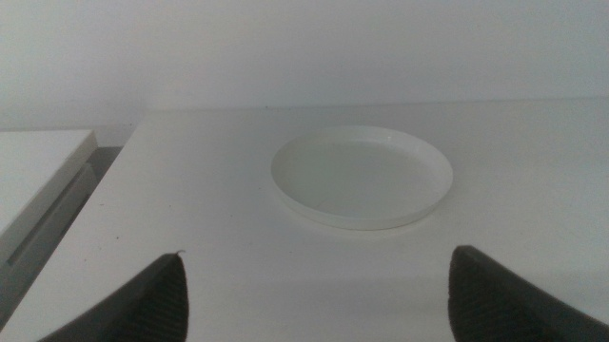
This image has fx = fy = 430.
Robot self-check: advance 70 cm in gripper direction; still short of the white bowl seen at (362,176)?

no

